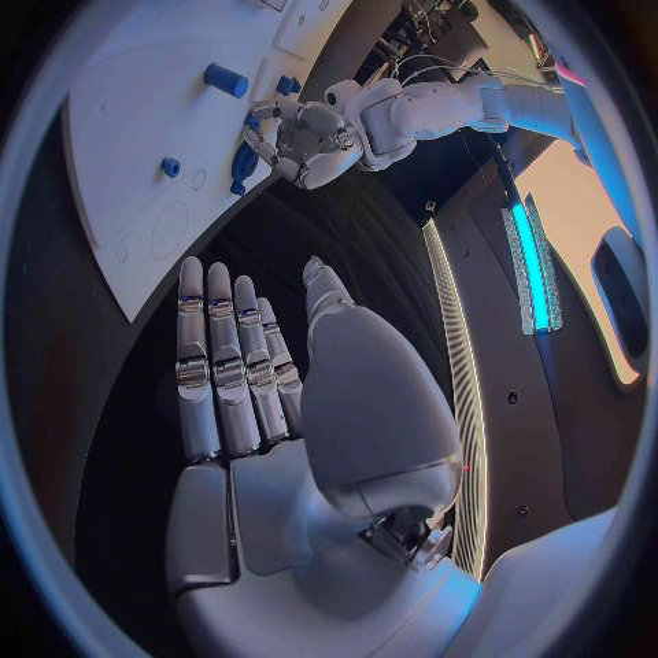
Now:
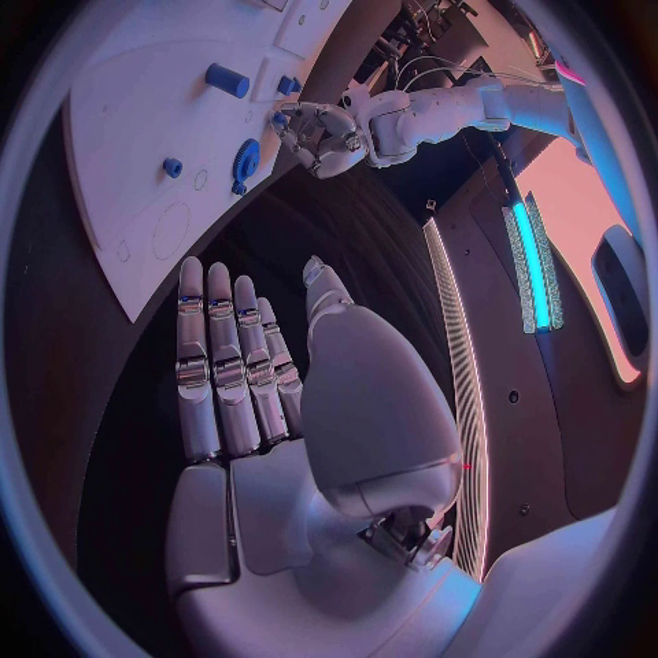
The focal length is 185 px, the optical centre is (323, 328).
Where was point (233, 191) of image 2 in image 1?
[232, 191]
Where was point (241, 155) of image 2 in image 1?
[240, 155]
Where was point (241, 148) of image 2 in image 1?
[240, 148]
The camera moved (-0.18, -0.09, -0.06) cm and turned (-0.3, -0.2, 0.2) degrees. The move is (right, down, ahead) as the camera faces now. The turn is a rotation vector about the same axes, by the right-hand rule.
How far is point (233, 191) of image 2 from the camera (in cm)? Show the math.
Same point in image 1: (232, 191)
Lens distortion: too large to triangulate
Estimated depth ≈ 30.1 cm
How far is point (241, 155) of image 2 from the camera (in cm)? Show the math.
Same point in image 1: (240, 155)
Lens distortion: too large to triangulate
Estimated depth ≈ 25.5 cm
